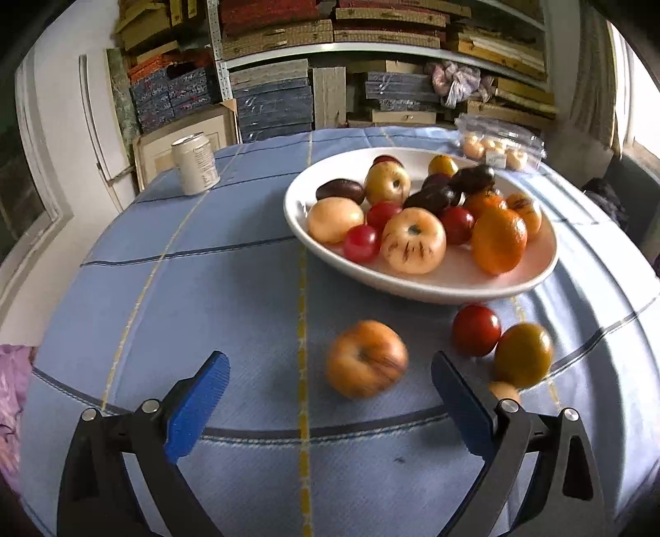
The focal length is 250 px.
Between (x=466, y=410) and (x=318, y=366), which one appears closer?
(x=466, y=410)

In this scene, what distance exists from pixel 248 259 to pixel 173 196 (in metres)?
0.253

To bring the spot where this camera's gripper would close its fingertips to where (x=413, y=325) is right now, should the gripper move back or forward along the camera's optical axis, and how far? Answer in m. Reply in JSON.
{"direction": "forward", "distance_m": 0.023}

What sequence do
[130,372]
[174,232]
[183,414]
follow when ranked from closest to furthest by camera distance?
[183,414] → [130,372] → [174,232]

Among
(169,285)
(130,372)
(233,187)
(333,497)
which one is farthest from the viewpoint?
(233,187)

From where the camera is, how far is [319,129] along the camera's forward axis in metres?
1.144

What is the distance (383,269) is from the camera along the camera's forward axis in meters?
0.166

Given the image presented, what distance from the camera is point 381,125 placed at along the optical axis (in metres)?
1.099

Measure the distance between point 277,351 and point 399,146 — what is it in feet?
1.388

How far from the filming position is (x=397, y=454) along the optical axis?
4.00 inches

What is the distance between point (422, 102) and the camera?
1.007 metres

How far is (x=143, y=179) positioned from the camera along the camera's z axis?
1.046 metres

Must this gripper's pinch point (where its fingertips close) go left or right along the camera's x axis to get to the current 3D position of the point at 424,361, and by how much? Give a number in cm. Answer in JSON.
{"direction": "right", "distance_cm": 5.4}

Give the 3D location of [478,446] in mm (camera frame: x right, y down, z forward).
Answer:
(49, 55, 60)

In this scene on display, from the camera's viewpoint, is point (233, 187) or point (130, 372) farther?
point (233, 187)

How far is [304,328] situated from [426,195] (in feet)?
0.444

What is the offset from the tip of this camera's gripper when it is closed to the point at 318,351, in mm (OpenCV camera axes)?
(-8, 7, 17)

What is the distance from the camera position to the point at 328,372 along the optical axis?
11.7 centimetres

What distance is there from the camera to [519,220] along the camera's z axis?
0.140 m

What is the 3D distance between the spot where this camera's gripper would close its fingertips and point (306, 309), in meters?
0.045

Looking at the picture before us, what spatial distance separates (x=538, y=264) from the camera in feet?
0.475

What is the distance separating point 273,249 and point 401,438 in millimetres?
177

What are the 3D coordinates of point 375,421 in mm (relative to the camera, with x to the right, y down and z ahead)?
(22, 72, 115)

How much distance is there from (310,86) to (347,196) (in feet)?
3.961

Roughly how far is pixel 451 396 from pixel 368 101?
1398mm

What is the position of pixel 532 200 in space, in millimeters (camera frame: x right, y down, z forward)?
(180, -72, 166)
